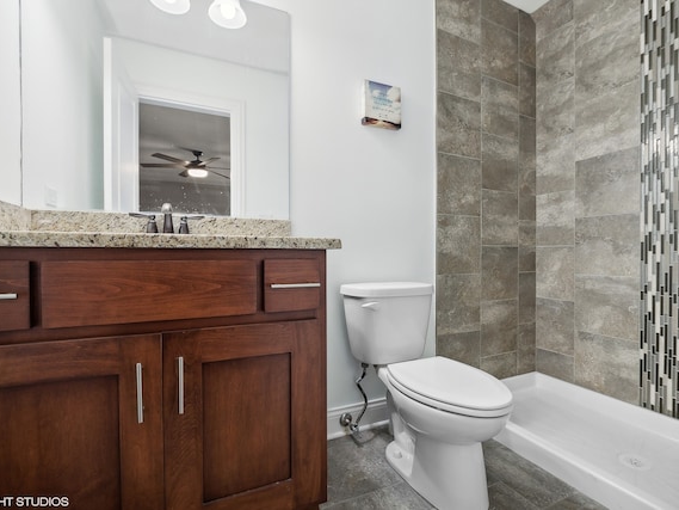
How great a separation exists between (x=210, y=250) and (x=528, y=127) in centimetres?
221

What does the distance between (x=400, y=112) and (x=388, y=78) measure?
0.63 feet

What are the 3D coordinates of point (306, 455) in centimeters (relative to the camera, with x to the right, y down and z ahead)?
(-10, 60, 102)

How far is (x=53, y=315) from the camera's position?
2.57 feet

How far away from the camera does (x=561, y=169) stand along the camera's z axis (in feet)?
6.85

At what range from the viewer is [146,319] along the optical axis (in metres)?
0.86

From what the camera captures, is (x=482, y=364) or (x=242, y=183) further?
(x=482, y=364)

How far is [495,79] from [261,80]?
4.73 feet

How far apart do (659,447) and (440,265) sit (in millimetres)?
1286

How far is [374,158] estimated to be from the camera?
1.79 m

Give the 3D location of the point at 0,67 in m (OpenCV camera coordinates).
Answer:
(-1.06, -0.59, 1.12)

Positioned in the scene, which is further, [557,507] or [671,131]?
[671,131]

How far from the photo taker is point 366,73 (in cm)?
176

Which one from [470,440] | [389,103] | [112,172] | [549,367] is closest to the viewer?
[470,440]

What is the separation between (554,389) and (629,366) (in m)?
0.48

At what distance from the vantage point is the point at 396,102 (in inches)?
70.5

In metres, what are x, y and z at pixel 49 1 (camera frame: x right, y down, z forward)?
(-1.05, -0.92, 1.30)

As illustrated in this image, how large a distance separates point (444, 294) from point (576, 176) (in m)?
1.09

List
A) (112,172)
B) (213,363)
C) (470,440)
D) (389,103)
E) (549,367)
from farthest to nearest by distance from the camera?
(549,367) > (389,103) > (112,172) > (470,440) > (213,363)

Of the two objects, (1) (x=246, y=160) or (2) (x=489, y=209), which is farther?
(2) (x=489, y=209)

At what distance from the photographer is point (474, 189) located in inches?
79.0

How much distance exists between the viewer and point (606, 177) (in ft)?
6.07

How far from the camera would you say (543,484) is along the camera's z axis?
4.31 feet
